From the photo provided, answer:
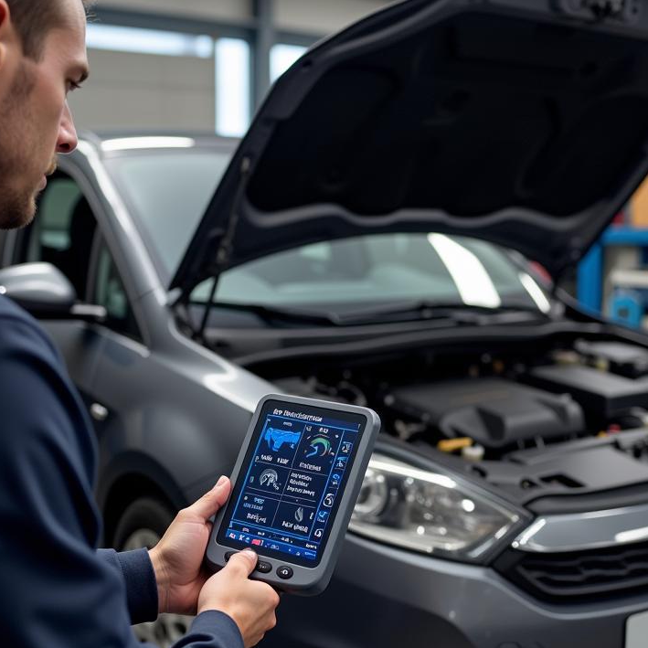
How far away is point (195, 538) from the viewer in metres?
1.11

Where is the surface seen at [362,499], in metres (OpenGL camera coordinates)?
(0.07, -0.32, -1.71)

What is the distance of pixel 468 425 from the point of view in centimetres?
211

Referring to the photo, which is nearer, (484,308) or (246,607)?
(246,607)

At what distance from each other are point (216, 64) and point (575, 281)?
5.49 metres

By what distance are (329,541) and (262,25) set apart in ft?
34.3

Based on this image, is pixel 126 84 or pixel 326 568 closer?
pixel 326 568

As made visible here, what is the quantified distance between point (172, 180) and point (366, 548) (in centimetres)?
132

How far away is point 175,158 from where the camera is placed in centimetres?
267

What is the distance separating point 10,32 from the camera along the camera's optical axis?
2.54 feet

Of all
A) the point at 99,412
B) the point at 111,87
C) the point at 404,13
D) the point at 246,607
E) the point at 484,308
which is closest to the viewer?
the point at 246,607

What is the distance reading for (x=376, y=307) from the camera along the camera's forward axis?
2.57 metres

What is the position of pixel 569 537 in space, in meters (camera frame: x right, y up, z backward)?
(0.44, -0.38, -1.67)

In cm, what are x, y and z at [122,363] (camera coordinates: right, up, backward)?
(-48, -9, -222)

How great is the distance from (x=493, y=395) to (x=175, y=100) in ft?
29.3

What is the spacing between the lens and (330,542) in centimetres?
104

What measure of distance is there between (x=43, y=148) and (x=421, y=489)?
3.48 feet

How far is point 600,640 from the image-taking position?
5.42 feet

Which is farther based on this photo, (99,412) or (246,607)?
(99,412)

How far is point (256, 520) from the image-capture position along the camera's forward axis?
3.61 ft

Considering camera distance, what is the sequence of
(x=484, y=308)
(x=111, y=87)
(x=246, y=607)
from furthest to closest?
(x=111, y=87)
(x=484, y=308)
(x=246, y=607)

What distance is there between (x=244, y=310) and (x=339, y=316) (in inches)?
10.0

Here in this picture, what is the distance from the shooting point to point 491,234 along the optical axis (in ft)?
9.33
